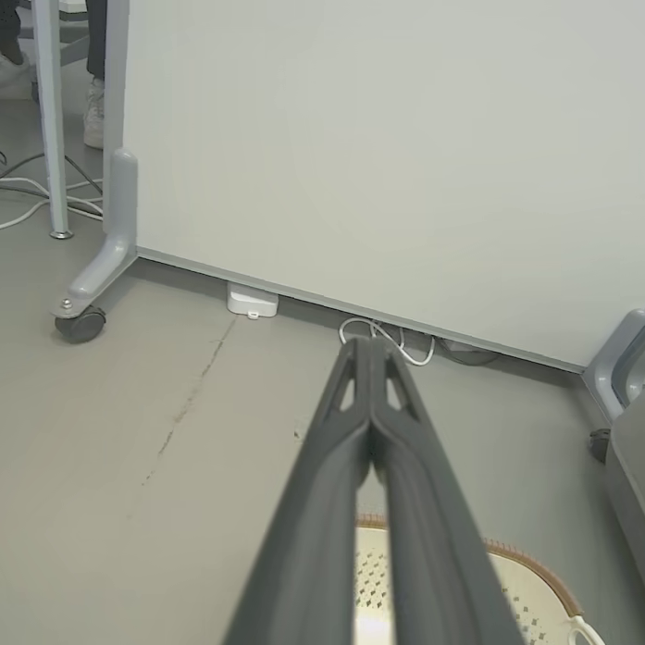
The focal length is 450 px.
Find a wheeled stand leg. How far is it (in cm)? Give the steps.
Position in the image: (80, 317)
Edges: (72, 342), (137, 169)
Apparent span = √((137 - 72)² + (342 - 169)²) = 185 px
Real span ≈ 29.6 cm
Depth = focal length × real span / apparent span = 450 × 29.6 / 185 = 72.0 cm
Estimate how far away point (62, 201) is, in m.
0.864
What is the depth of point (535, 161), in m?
0.717
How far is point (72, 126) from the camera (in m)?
1.331
